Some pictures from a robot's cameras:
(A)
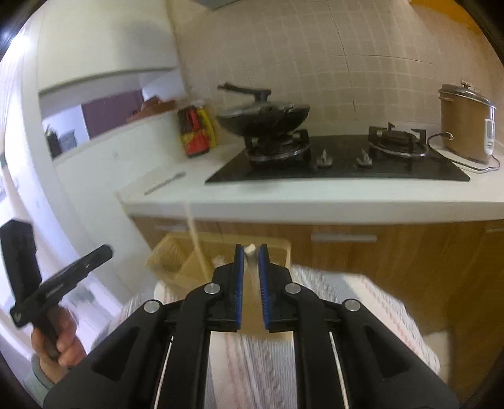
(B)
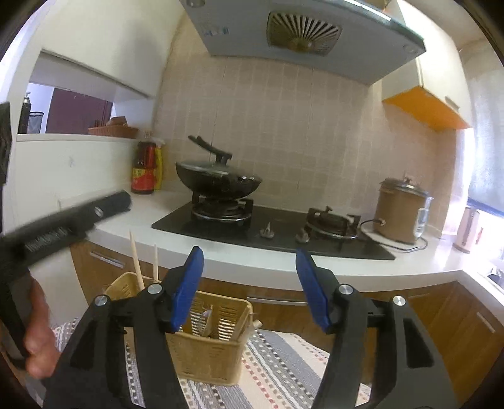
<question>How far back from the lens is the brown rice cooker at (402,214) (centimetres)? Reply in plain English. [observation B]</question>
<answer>The camera's distance to the brown rice cooker at (402,214) comes out to 60.5 cm.</answer>
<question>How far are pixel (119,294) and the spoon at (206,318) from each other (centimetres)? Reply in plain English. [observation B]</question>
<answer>The Euclidean distance from pixel (119,294) to the spoon at (206,318) measures 12.6 cm.</answer>
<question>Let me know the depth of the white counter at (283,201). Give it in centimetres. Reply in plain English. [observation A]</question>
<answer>The white counter at (283,201) is at a depth of 35.8 cm.</answer>
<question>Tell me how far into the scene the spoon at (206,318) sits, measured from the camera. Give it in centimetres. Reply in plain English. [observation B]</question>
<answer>Relative to the camera, the spoon at (206,318) sits at a depth of 23.1 cm.</answer>
